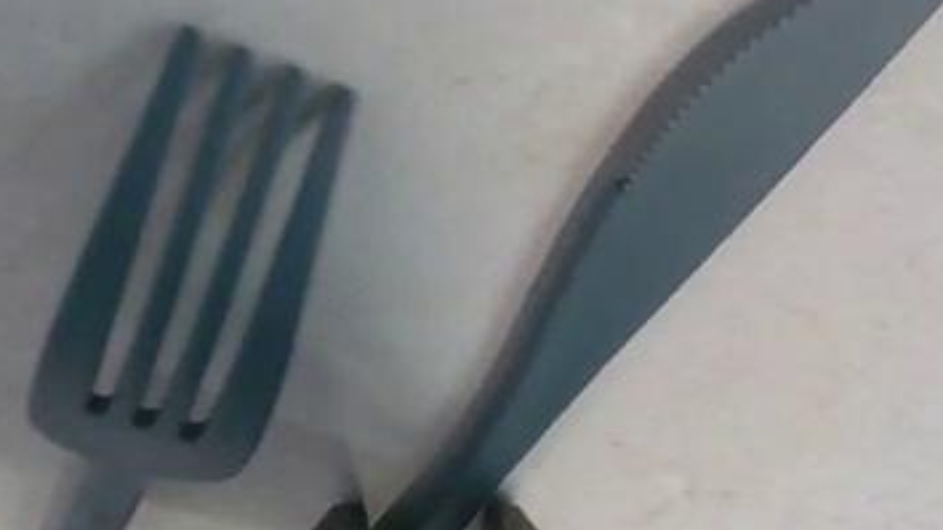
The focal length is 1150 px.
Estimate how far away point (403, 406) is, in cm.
13.4
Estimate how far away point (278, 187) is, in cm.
11.0
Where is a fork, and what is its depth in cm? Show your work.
Position in the image: (147, 422)
Edges: (40, 356), (260, 436)
Apparent size = √((260 - 40)² + (436 - 356)²) = 234 px
Real size ≈ 2.4 cm
Distance from the camera = focal length · real size / apparent size = 1150 · 2.4 / 234 = 11.8 cm
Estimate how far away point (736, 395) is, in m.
0.134
